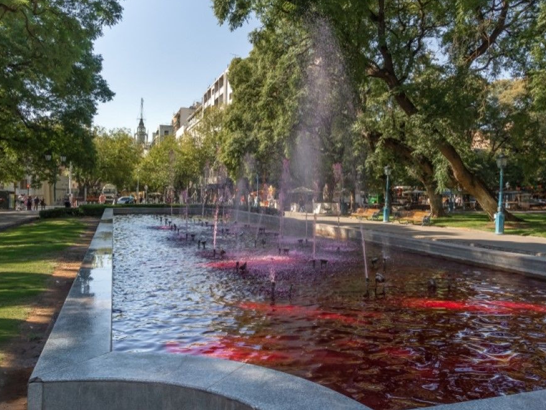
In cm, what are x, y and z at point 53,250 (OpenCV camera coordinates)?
(-586, 121, 1337)

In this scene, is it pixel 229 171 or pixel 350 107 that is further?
pixel 229 171

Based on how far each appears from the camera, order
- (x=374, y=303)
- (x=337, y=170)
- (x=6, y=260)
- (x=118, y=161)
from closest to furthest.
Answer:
(x=374, y=303) < (x=6, y=260) < (x=337, y=170) < (x=118, y=161)

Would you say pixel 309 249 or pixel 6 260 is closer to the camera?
pixel 6 260

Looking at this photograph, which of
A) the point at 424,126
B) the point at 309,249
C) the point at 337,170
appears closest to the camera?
the point at 309,249

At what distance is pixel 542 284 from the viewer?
10.1 meters

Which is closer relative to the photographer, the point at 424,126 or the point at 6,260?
the point at 6,260

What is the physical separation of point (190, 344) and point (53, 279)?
15.0 feet

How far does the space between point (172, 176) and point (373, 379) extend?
5494 centimetres

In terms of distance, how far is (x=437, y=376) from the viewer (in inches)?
191

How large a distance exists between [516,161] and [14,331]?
1228 inches

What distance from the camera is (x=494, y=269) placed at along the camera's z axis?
39.5 ft

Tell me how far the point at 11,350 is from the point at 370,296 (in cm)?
549

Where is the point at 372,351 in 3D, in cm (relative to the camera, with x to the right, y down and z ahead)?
(113, 165, 561)

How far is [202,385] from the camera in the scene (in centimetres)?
327

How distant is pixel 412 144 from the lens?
25.8 meters

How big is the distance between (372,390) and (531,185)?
5747 centimetres

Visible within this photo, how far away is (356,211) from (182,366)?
32.3 m

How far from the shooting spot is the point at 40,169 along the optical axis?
28.8 meters

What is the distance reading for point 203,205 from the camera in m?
39.9

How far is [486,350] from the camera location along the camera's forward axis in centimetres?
566

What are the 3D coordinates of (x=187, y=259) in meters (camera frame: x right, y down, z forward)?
(-2.23, 1.41, 12.91)

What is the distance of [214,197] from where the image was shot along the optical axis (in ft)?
196
